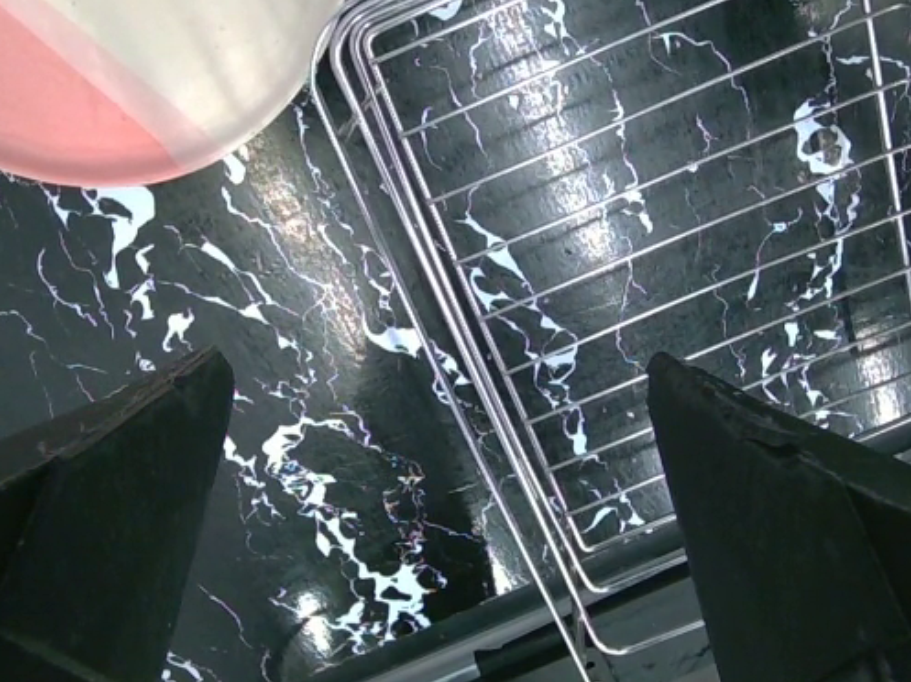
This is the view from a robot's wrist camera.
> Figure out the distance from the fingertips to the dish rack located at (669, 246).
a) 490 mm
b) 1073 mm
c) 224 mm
c
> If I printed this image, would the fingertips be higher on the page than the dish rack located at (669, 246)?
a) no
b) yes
a
